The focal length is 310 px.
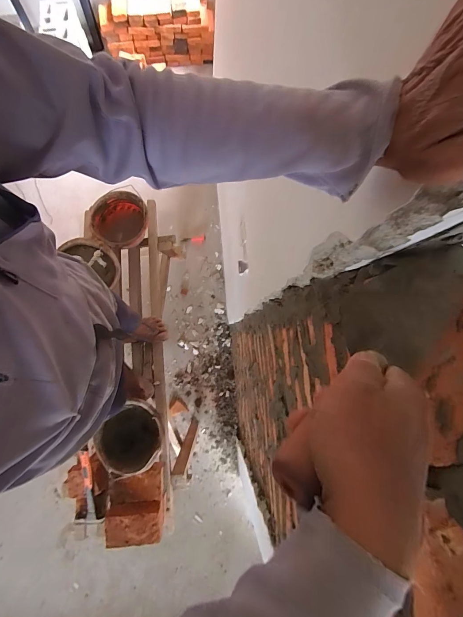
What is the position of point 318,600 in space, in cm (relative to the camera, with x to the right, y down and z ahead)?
(3.7, 13.1, 16.0)

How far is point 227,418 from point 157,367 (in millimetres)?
909

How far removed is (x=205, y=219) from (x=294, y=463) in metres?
2.05

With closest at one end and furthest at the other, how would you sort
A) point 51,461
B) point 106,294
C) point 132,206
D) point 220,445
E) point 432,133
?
point 432,133
point 51,461
point 106,294
point 132,206
point 220,445

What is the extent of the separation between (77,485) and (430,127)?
1392mm

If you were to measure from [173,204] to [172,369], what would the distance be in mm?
1123

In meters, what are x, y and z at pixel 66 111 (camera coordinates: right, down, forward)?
(-0.125, -0.148, 0.206)

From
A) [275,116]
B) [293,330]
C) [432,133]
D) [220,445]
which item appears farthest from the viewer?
[220,445]

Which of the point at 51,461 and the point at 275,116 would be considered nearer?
the point at 275,116

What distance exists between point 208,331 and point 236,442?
0.71 meters

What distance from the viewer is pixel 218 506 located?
1993 millimetres

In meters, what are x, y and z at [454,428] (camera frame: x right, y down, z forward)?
(0.213, 0.114, 0.343)

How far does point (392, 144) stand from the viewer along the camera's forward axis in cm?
19.7

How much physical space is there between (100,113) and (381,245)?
29.0cm

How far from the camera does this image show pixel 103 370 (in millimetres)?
401

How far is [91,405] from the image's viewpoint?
383mm

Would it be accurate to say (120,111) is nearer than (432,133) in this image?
No

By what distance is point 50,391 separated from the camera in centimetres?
27.6

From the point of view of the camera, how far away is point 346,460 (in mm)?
183

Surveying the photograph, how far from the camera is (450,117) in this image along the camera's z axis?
16.2 centimetres

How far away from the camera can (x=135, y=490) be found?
1.16 m

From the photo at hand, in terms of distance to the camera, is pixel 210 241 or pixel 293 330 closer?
pixel 293 330

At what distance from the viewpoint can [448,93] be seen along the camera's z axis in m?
0.16
